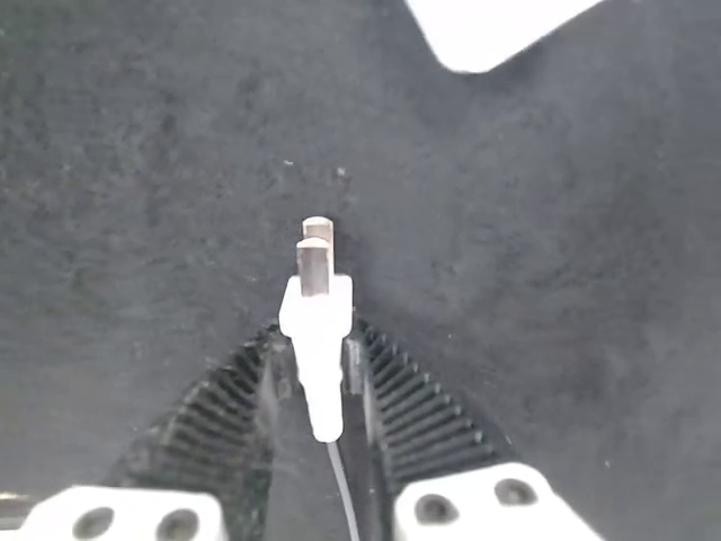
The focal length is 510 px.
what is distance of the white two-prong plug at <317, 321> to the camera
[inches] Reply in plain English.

The white two-prong plug at <317, 321> appears at a camera distance of 4.3 in.

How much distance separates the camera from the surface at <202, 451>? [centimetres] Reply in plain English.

The depth of the surface at <202, 451> is 8.6 cm.

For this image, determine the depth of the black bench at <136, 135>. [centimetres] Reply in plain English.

In camera coordinates, the black bench at <136, 135> has a depth of 10.5 cm.

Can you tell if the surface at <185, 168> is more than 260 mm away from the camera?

no

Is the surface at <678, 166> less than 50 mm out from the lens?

no

